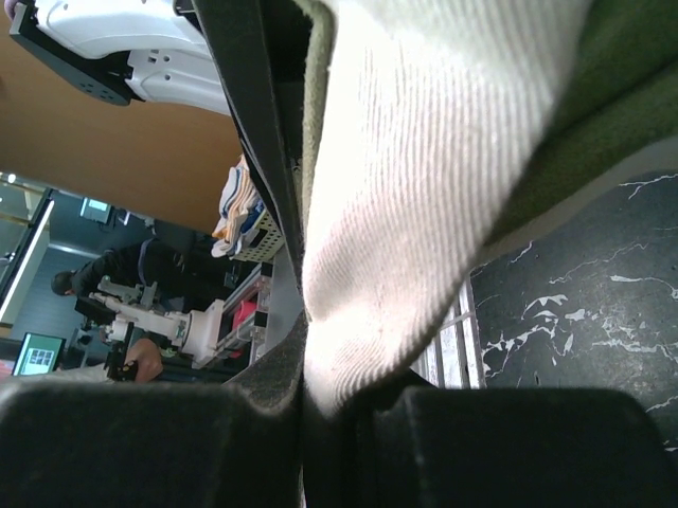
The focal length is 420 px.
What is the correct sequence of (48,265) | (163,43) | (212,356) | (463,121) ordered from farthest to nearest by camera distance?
(48,265)
(212,356)
(163,43)
(463,121)

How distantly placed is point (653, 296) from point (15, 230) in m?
4.005

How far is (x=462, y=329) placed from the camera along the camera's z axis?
376 millimetres

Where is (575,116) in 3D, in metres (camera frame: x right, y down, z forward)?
(0.036, -0.022, 0.063)

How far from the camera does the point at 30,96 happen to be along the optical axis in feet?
3.293

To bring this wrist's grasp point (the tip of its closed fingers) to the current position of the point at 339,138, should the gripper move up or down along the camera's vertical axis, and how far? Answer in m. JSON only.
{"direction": "up", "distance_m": 0.041}

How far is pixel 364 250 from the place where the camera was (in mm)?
74

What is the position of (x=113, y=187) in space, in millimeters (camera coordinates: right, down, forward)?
(-707, -222, 1292)

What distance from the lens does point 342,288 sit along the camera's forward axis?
79 mm

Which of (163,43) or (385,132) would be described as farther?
(163,43)

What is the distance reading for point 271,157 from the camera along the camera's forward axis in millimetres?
156

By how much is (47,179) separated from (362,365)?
1.526m

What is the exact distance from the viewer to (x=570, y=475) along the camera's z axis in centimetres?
2.9

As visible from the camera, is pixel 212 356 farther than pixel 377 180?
Yes

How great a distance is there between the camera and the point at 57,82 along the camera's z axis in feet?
3.150

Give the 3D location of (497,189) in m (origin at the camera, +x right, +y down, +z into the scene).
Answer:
(0.023, -0.010, 0.061)

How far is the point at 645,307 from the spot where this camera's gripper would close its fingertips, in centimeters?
21.4

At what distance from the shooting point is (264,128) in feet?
0.493

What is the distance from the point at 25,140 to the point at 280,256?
84.8cm

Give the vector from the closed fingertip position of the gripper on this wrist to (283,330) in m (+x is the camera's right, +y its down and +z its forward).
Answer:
(-0.098, 0.109, 0.593)

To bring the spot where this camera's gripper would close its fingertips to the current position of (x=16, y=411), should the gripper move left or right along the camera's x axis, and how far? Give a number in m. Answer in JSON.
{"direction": "left", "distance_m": 0.023}

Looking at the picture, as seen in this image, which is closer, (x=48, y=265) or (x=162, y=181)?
(x=162, y=181)

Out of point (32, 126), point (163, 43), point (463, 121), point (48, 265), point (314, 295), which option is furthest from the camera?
point (48, 265)

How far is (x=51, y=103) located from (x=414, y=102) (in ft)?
4.112

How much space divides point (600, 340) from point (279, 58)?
25.9 cm

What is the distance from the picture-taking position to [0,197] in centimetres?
318.6

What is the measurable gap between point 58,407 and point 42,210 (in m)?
3.947
